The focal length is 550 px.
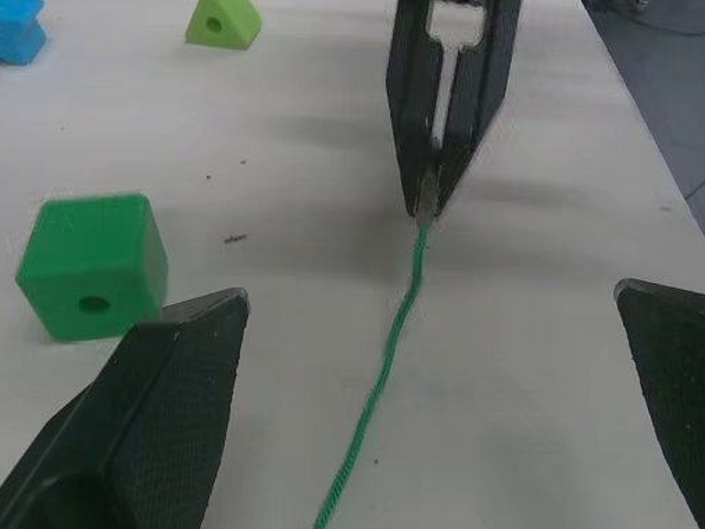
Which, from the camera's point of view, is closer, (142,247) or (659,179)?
(142,247)

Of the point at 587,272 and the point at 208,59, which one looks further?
the point at 208,59

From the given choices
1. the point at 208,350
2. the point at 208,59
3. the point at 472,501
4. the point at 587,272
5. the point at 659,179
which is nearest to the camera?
the point at 208,350

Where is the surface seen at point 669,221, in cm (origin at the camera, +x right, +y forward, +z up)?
(11.8, 19.5, 1.6)

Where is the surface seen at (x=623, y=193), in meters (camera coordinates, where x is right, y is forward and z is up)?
(0.105, 0.205, 0.027)

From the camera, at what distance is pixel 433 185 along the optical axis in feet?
0.533

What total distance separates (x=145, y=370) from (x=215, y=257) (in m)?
0.112

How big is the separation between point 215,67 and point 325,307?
0.515 ft

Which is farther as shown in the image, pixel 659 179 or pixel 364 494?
pixel 659 179

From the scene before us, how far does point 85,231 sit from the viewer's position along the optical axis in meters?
0.146

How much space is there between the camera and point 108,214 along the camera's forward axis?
0.494 ft

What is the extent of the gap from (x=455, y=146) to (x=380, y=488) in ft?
0.306

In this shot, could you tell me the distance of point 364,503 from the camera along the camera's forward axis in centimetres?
12.5

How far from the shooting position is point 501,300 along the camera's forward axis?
16.6cm

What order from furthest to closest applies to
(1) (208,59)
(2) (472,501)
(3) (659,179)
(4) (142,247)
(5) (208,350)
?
1. (1) (208,59)
2. (3) (659,179)
3. (4) (142,247)
4. (2) (472,501)
5. (5) (208,350)

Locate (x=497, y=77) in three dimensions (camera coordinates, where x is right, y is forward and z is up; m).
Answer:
(0.042, 0.153, 0.054)

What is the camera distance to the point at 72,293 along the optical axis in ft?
0.466

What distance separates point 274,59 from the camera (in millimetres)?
271

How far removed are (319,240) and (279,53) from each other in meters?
0.137

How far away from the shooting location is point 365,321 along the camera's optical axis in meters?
0.160

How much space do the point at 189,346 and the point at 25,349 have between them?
0.102 metres

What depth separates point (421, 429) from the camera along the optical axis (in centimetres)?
13.7

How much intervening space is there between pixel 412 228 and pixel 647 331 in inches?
4.21
